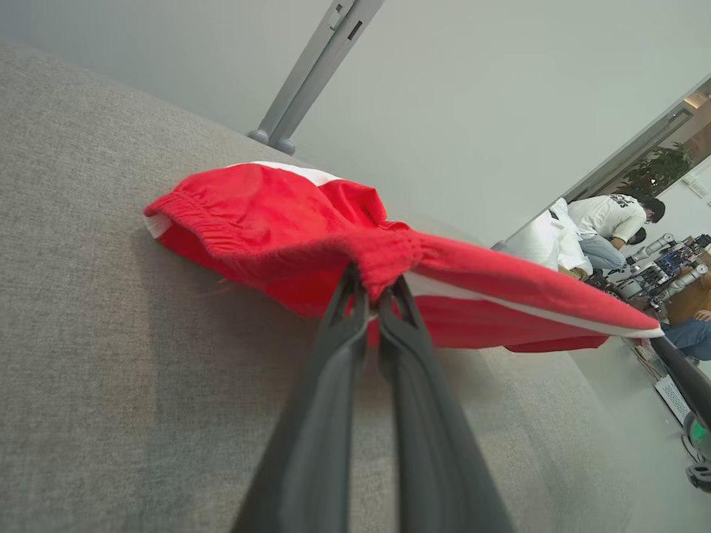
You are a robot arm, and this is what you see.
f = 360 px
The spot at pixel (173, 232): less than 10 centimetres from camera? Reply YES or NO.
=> NO.
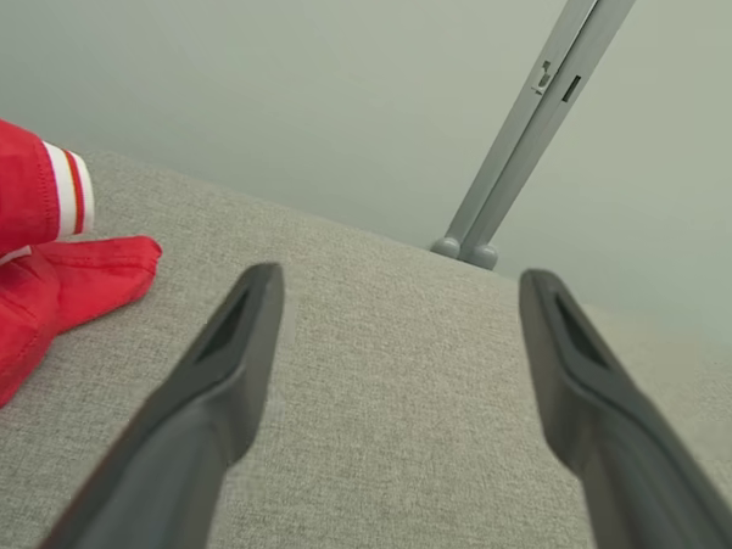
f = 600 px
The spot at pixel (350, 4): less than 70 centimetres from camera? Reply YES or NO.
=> YES.
